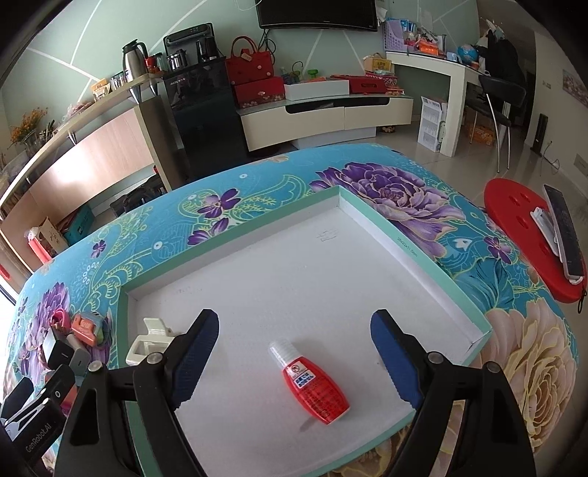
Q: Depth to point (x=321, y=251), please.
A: approx. 235 millimeters
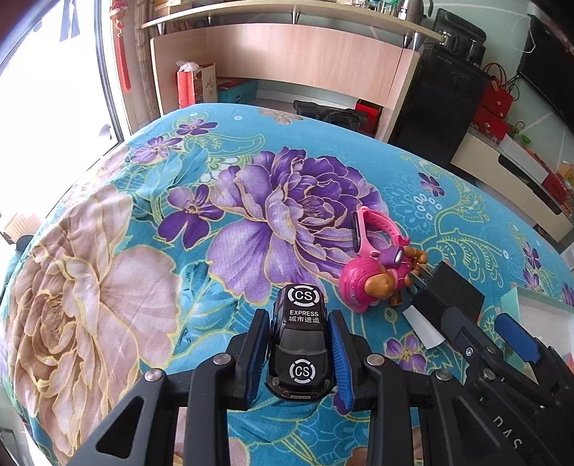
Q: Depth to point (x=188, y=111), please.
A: approx. 370 millimeters
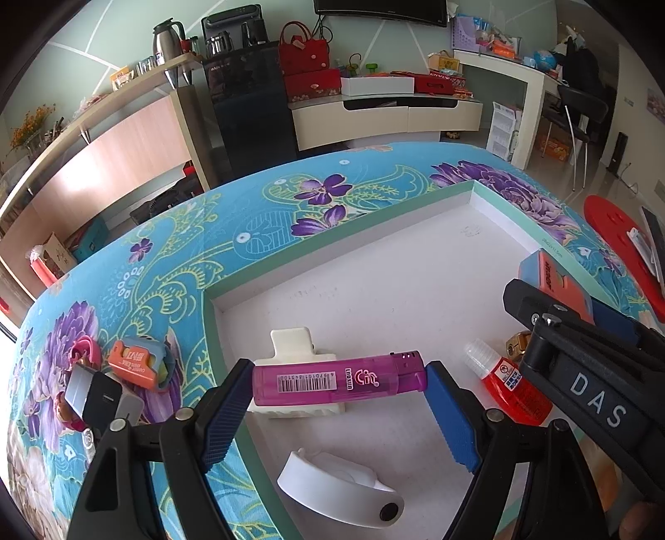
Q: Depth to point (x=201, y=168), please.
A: approx. 736 millimeters
